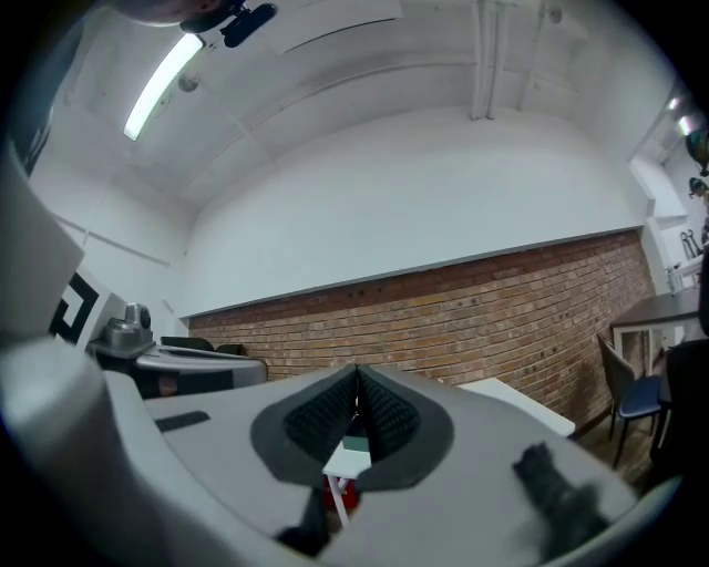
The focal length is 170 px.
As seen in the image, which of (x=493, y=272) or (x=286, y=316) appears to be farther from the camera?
(x=286, y=316)

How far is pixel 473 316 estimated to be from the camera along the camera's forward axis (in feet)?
2.71

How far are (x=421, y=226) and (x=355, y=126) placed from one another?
4.886ft

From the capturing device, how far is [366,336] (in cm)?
98.7

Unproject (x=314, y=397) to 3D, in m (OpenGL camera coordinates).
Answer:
(-0.018, -0.049, -0.063)

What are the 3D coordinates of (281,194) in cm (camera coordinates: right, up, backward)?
(-70.1, 82.7, -139.0)

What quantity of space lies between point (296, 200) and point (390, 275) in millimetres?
1023

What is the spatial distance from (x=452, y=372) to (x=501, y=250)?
0.73m

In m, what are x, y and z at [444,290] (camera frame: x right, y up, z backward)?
(0.514, -0.048, -0.914)

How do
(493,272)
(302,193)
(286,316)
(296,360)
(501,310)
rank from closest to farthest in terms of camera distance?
(501,310) → (493,272) → (296,360) → (286,316) → (302,193)

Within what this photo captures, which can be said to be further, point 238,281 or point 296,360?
point 238,281

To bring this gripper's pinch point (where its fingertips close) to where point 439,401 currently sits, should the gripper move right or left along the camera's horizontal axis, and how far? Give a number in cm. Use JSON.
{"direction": "right", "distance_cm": 4.1}

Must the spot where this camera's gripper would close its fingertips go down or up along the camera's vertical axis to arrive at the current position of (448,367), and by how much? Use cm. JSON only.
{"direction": "down", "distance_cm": 41.4}

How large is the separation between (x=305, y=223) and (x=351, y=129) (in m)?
1.25

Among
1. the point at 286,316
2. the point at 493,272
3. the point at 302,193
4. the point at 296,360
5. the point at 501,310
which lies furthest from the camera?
the point at 302,193

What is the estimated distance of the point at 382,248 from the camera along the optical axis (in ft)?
3.11

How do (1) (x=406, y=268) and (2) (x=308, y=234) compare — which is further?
(2) (x=308, y=234)

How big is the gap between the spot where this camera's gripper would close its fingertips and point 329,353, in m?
1.02

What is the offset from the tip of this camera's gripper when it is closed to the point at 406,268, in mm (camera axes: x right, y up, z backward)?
(272, 128, -774)

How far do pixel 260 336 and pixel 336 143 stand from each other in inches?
76.29

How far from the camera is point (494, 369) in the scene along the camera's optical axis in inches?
28.01

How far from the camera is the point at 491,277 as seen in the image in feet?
2.77

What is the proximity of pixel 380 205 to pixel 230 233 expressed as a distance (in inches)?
62.55

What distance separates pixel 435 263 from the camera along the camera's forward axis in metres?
0.85

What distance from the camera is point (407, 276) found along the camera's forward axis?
100.4 centimetres

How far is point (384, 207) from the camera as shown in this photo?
101.9 centimetres

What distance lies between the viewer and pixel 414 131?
115.8 centimetres
